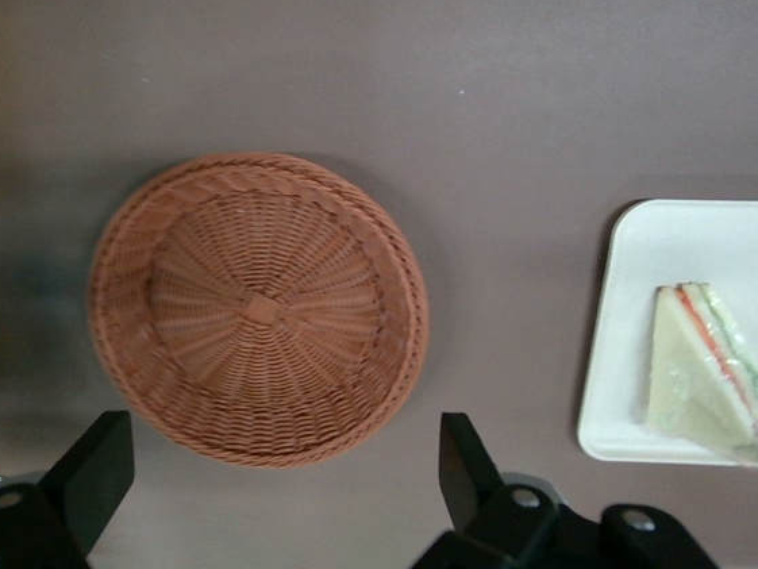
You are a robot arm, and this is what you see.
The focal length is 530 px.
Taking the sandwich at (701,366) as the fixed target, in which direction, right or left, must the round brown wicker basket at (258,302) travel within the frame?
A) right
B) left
A

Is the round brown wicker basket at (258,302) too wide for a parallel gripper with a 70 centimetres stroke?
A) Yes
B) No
B

